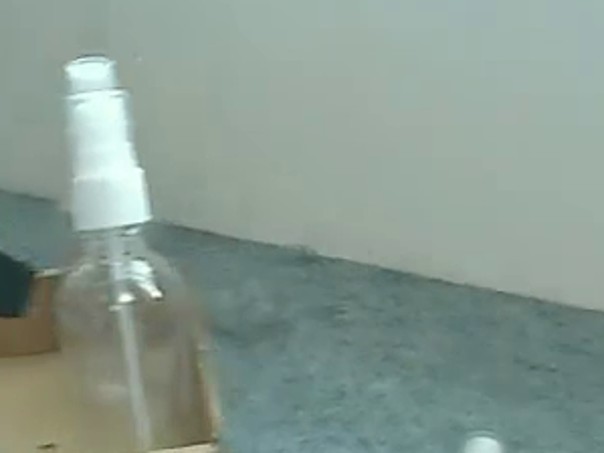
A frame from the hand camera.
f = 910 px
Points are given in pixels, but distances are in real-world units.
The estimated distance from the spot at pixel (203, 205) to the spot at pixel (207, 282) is 3.1 inches.
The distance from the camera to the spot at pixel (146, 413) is 11.9 inches.
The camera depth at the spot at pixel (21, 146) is 24.1 inches.
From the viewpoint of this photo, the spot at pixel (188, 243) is 21.3 inches away.
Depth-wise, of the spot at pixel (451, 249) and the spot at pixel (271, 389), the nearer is the spot at pixel (271, 389).
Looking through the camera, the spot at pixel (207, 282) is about 19.4 inches away.
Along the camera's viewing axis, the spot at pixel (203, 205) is 22.0 inches out.
